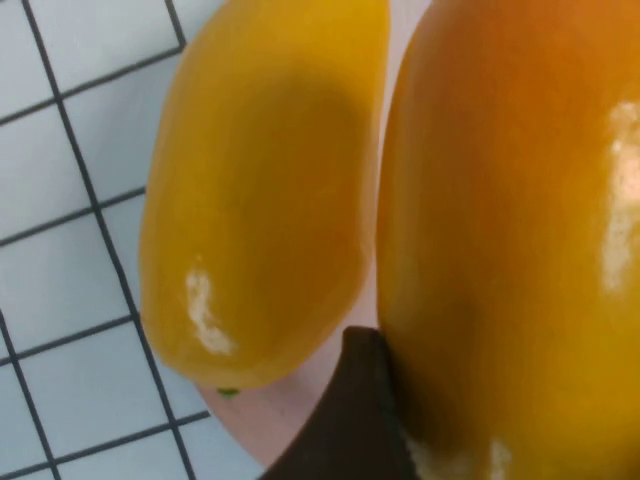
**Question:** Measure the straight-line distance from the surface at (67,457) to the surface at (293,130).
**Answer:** Around 15.4 cm.

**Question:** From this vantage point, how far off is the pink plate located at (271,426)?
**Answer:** It's about 19.7 cm away.

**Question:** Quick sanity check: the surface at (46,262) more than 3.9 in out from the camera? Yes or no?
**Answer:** yes

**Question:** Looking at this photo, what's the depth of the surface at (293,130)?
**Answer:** Its depth is about 14.9 cm.

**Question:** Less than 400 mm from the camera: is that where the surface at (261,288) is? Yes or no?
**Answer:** yes

